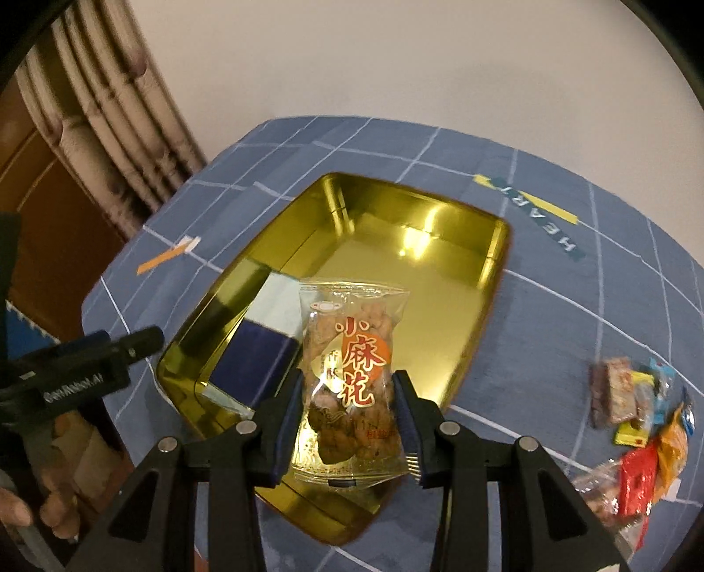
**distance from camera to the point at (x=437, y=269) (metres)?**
0.217 m

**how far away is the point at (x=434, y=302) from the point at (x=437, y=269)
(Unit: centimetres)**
3.2 cm

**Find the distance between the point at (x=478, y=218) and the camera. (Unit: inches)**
7.3 in

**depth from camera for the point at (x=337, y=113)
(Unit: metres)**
0.429 m

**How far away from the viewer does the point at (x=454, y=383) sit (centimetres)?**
12.5 cm

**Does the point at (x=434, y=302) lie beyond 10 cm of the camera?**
yes

